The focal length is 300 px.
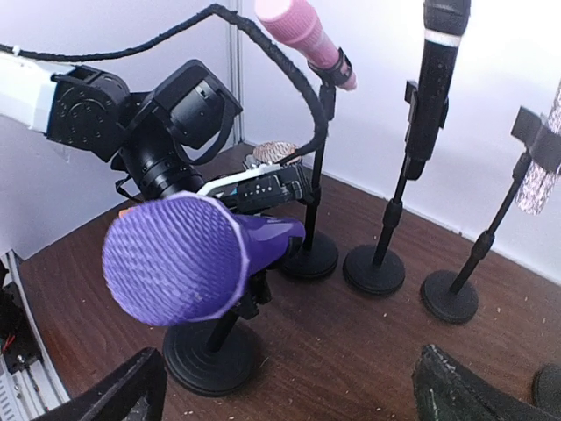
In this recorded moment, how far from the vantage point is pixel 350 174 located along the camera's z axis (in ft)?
2.43

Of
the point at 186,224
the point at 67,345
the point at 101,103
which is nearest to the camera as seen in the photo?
the point at 186,224

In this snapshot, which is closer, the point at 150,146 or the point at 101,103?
the point at 101,103

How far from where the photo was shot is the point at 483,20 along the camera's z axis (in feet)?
1.25

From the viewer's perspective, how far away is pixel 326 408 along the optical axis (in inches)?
12.13

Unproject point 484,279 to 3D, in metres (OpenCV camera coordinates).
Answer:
(0.383, 0.136, 0.472)

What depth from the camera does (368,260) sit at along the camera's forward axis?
48.8 centimetres

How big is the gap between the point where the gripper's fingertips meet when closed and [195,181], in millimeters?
196

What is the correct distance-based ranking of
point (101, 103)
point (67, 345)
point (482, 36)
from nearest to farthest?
point (101, 103) < point (67, 345) < point (482, 36)

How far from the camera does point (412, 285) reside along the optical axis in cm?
46.7

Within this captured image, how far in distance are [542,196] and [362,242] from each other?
1.144 ft

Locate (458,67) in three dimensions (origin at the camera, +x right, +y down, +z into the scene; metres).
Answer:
(0.332, -0.270, 0.459)

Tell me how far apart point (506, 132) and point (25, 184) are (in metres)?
0.98

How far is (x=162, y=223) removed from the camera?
89 mm

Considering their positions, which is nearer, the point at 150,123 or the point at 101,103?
the point at 101,103

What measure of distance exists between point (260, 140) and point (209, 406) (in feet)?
2.42

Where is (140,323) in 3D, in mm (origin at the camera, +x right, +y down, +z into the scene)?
(-216, 172, 389)

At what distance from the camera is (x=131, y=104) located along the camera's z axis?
240 millimetres

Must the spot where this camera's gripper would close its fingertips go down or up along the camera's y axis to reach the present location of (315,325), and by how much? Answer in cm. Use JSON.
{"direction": "down", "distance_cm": 11.5}

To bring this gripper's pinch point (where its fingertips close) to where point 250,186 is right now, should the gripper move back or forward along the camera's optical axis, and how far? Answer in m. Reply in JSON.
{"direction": "forward", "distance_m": 0.125}

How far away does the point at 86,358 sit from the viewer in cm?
32.6

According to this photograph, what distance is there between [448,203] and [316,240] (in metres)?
0.33

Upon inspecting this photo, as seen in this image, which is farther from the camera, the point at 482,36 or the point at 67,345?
the point at 482,36

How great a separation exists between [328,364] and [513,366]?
30.4 cm

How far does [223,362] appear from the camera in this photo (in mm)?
330

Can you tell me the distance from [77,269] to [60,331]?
136 mm

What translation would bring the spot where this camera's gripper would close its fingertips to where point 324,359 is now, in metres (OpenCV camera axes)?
(0.052, 0.148, 0.272)
